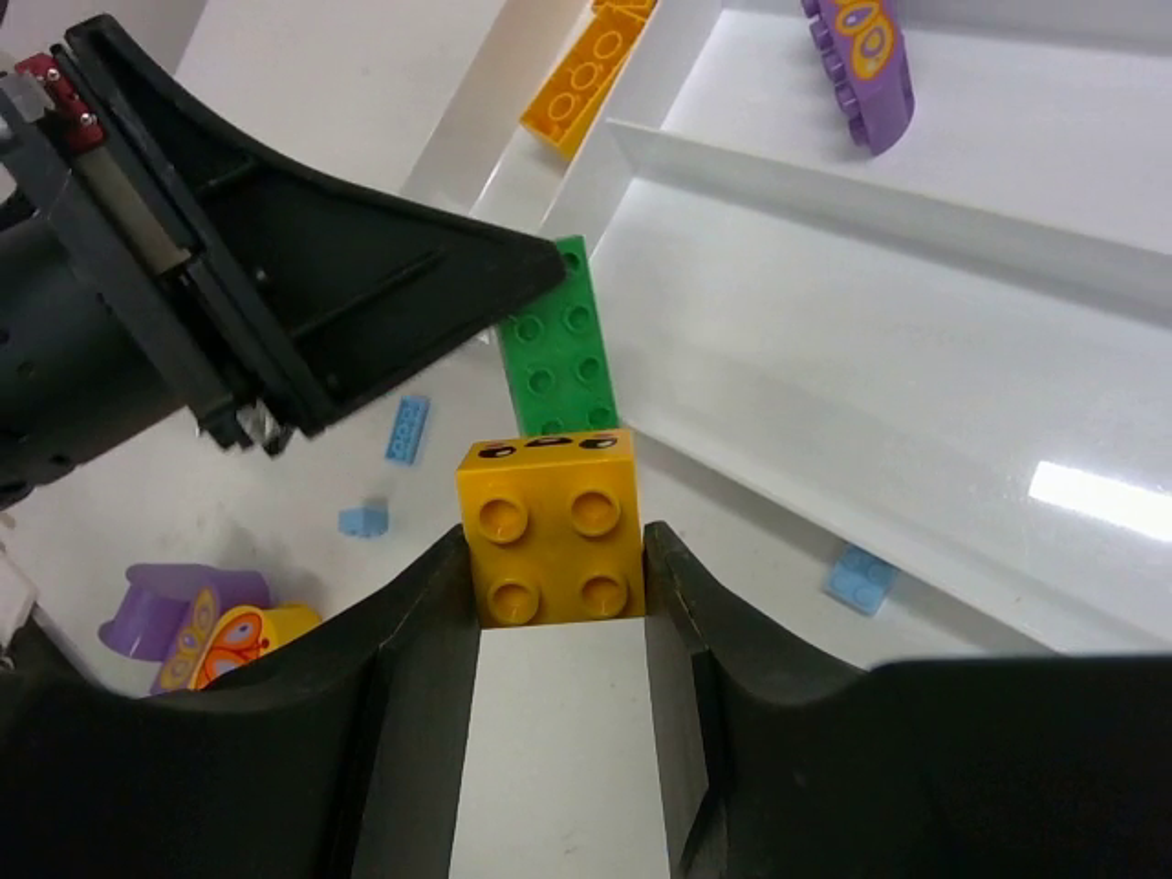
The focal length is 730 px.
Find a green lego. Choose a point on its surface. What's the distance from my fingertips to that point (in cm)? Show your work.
Where the fingertips would meet: pixel (564, 538), depth ≈ 14.9 cm
Green lego: pixel (552, 343), depth ≈ 21.8 cm
Forward = object depth − fingertip depth = 21.8 − 14.9 = 6.9 cm
Right of the fingertips ≈ -0.6 cm
Down from the fingertips ≈ -5.0 cm
Distance = √(forward² + right² + down²) = √(6.9² + (-0.6)² + (-5.0)²) = 8.5 cm
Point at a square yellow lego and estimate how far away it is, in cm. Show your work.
Pixel: (546, 502)
Edge pixels: (542, 435), (558, 622)
Apparent size = √((558 − 542)² + (622 − 435)²) = 188 px
Real size ≈ 3.6 cm
Depth = focal length × real size ÷ apparent size = 730 × 3.6 ÷ 188 = 14.0 cm
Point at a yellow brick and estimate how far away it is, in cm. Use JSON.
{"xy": [563, 110], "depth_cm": 31.7}
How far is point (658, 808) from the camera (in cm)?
24.5
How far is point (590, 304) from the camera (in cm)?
22.0
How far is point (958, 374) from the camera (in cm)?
22.7
